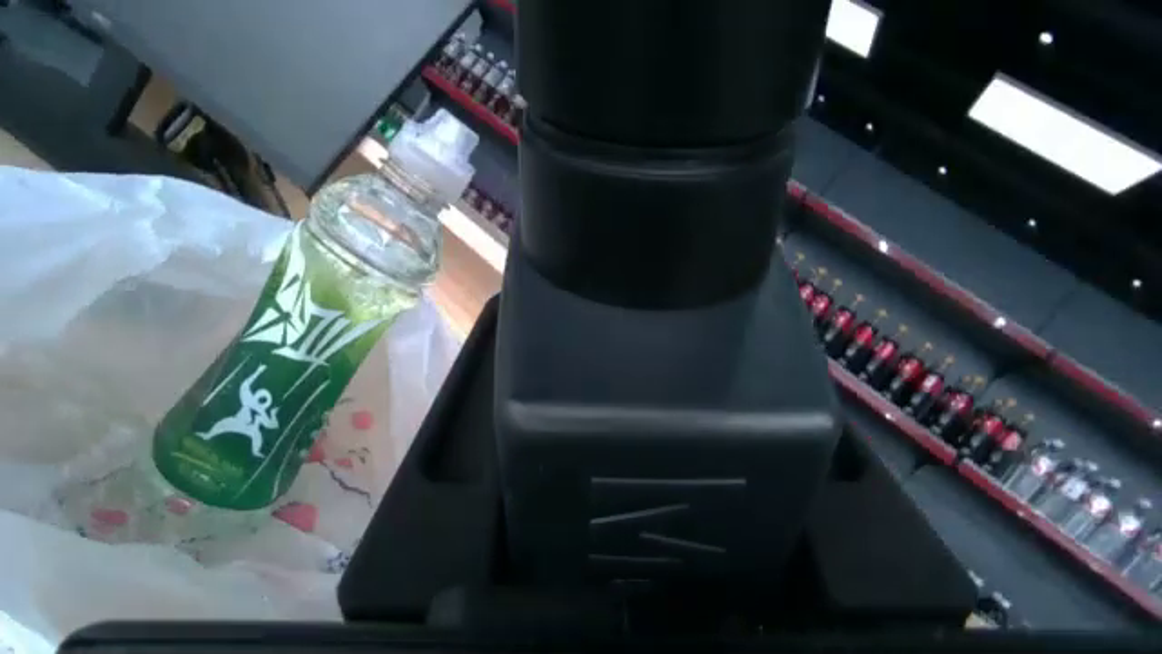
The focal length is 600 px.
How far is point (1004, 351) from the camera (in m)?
1.76
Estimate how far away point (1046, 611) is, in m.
1.69
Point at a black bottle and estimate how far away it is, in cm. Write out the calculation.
Location: (857, 353)
Edge pixels: (848, 367), (872, 327)
Size in the image = √((872 − 848)² + (367 − 327)²) = 47 px
Actual size ≈ 14.3 cm
Distance = focal length × actual size / size in the image = 600 × 14.3 / 47 = 182.6 cm
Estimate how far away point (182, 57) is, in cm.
61.9
